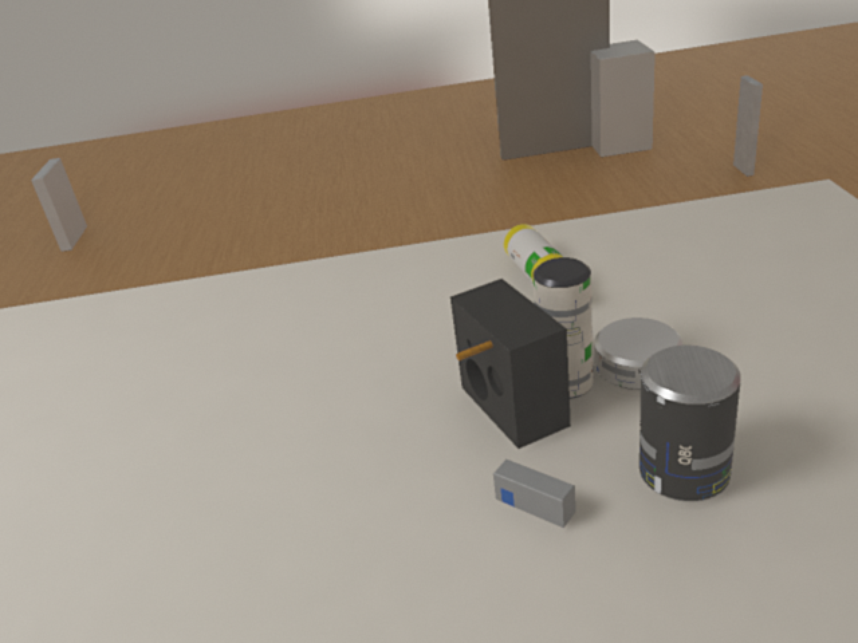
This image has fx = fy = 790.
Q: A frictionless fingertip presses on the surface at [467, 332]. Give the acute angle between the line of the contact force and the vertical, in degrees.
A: approx. 89 degrees
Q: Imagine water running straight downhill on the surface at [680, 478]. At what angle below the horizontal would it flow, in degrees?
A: approx. 90 degrees
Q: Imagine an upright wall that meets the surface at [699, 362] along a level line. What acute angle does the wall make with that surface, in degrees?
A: approx. 90 degrees
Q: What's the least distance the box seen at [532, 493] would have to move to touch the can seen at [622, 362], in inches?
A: approx. 6 in
